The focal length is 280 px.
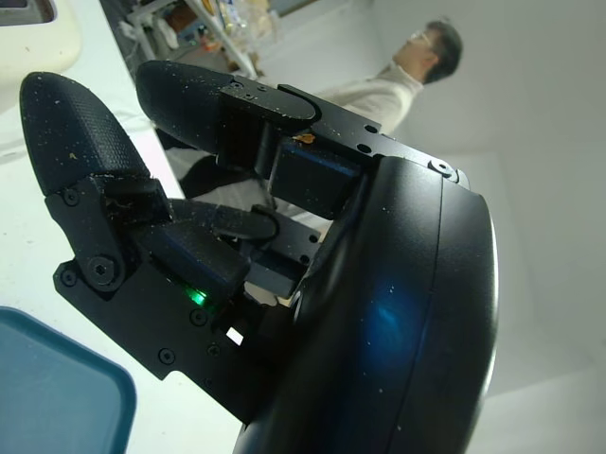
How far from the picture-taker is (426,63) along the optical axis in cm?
109.9

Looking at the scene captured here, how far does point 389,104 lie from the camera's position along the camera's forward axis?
110.9 cm

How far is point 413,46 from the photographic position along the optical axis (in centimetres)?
111.1

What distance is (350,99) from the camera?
1.145 meters

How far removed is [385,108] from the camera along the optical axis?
3.645ft

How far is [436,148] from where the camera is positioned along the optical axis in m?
2.782

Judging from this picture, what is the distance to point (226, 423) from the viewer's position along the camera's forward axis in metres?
0.456
